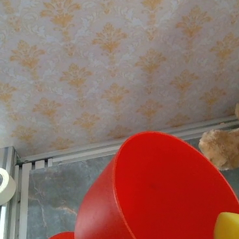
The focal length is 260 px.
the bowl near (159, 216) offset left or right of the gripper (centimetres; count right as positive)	4.4
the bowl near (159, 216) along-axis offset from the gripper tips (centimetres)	6.4
